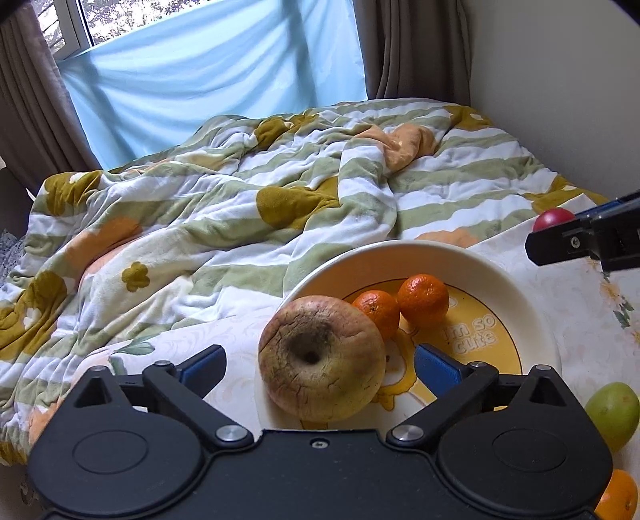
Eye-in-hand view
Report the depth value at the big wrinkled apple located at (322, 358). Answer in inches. 5.7
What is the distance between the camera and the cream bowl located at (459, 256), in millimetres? 208
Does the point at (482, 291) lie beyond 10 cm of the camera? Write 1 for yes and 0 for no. 1
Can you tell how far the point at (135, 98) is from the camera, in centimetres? 94.7
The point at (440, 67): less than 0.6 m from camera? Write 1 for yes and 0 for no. 0
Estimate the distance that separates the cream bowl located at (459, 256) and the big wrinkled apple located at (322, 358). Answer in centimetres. 13.5
